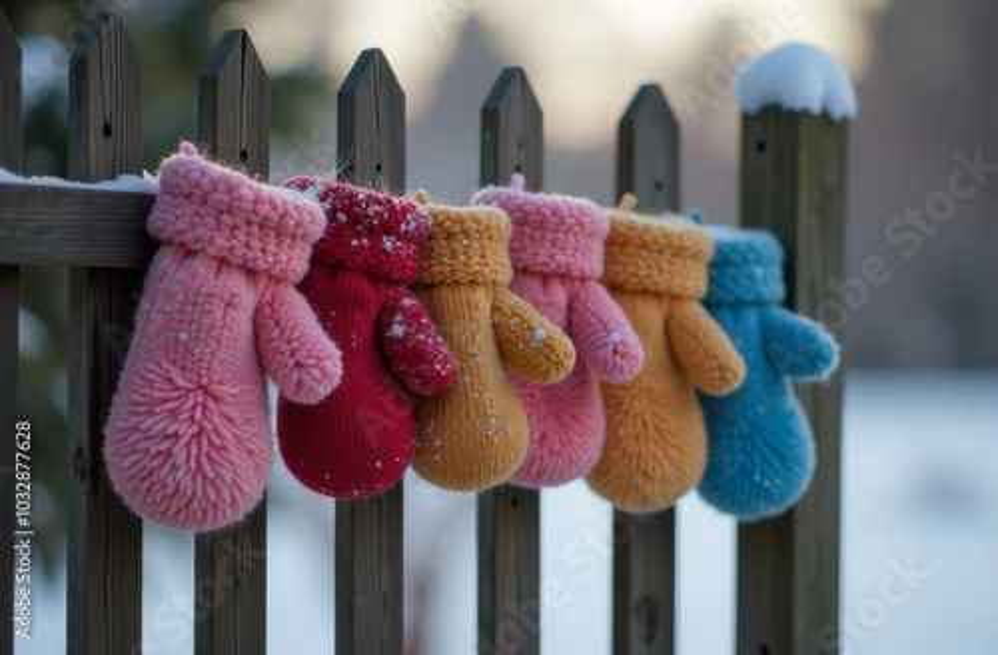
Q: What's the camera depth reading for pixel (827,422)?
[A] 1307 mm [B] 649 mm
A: A
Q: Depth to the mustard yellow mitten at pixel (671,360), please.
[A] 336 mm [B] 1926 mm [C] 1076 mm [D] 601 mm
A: C
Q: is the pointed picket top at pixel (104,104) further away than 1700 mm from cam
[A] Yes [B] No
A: B
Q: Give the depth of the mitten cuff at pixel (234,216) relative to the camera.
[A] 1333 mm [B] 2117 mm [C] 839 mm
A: C
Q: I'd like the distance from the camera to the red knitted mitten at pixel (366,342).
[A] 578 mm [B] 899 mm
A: B
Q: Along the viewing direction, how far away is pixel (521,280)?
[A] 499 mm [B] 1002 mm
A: B
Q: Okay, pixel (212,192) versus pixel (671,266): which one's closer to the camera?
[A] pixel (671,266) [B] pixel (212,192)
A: B
